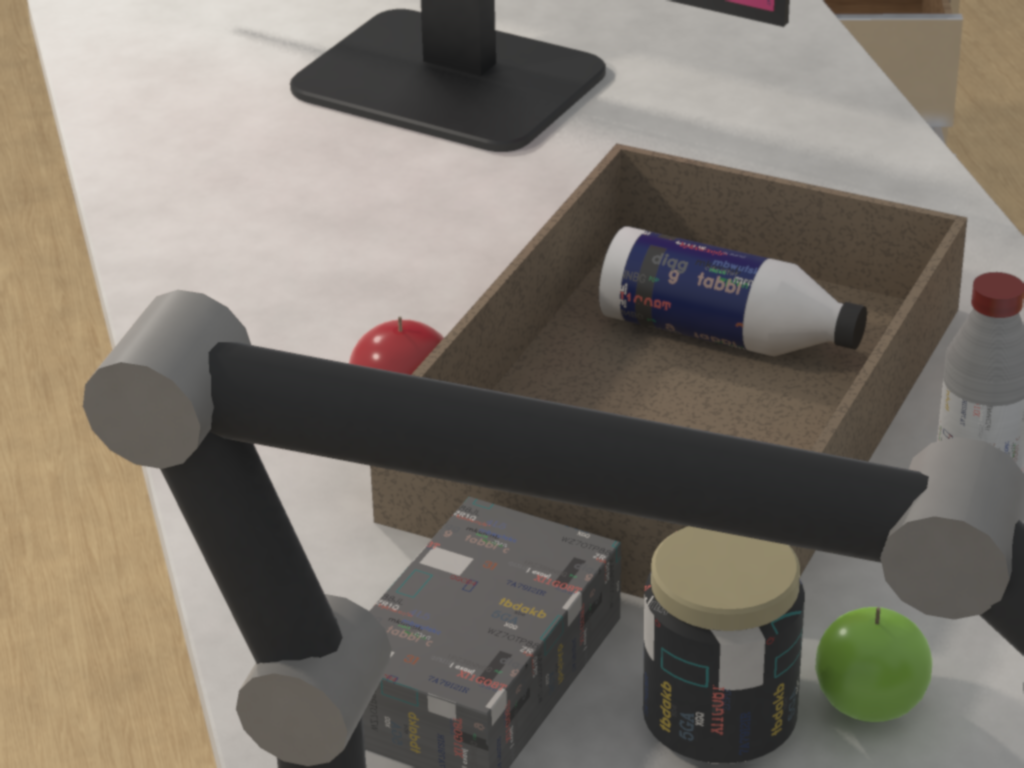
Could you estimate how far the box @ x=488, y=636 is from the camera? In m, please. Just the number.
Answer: 1.37
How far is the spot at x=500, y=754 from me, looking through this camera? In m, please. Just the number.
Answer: 1.35
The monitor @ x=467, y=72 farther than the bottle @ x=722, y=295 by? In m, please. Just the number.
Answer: 0.36
